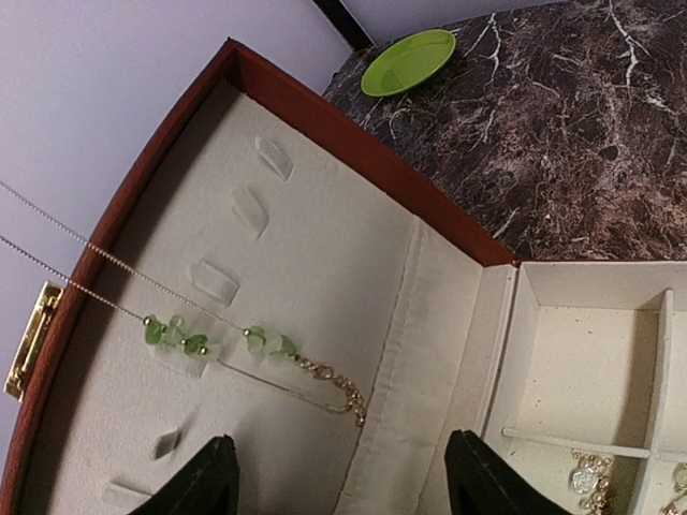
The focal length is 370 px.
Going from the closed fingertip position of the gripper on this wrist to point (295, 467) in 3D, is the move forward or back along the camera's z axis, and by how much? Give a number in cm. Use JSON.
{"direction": "forward", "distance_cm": 2.9}

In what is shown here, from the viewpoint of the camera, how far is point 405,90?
0.43m

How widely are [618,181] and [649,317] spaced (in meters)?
0.11

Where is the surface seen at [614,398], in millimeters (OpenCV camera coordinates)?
(156, 78, 154)

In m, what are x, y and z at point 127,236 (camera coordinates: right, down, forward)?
(-0.063, -0.007, 0.100)

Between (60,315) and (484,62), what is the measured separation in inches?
18.26

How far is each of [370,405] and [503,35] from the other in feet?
1.52

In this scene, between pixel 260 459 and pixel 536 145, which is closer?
pixel 260 459

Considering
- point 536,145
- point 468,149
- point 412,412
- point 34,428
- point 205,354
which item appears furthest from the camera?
point 468,149

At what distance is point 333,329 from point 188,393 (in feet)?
0.19

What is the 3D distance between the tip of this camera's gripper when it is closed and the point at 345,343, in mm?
52

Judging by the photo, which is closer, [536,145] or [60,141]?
[536,145]

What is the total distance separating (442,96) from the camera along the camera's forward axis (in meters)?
0.39

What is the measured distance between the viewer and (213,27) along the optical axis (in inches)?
19.31

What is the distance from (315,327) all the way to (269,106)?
3.37 inches

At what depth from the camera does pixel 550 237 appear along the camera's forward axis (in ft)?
0.76

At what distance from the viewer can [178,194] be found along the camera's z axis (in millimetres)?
111

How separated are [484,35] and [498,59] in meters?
0.08

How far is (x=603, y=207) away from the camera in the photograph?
21.3 cm

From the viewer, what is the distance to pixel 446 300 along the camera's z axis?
0.17 meters

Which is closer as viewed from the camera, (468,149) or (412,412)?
(412,412)

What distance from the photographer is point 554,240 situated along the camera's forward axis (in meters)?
0.23

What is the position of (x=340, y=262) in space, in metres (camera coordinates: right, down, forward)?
(0.003, 0.001, 0.145)

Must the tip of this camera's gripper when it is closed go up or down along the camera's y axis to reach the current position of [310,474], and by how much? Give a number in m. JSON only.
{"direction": "down", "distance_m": 0.028}

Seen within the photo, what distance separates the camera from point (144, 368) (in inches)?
3.86

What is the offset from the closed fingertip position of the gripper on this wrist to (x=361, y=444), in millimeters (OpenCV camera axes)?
(8, 21, 43)

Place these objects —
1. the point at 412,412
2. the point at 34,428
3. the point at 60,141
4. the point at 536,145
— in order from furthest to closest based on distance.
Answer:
the point at 60,141
the point at 536,145
the point at 412,412
the point at 34,428
